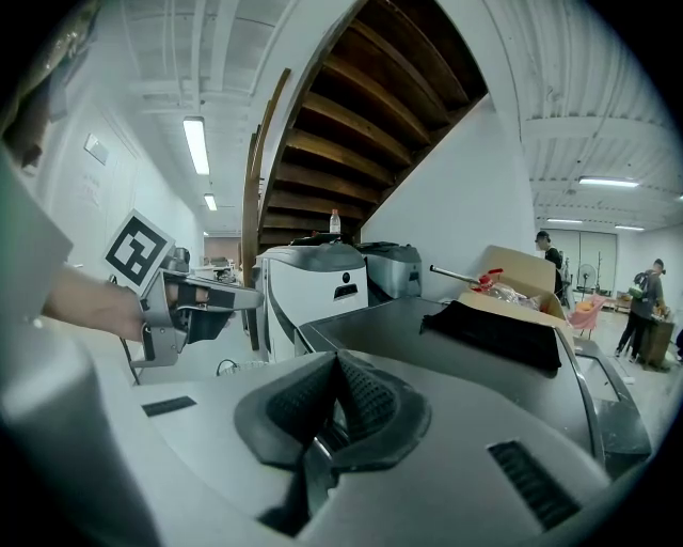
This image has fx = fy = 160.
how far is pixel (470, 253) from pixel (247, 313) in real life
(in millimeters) Approx. 2181 mm.
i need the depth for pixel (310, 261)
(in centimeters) Approx. 68.9 cm.
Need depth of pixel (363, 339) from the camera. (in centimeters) Approx. 35.0 cm.
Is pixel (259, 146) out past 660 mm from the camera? Yes.
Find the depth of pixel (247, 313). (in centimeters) Approx. 152.2 cm.
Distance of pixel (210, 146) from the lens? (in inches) Approx. 64.1 in.
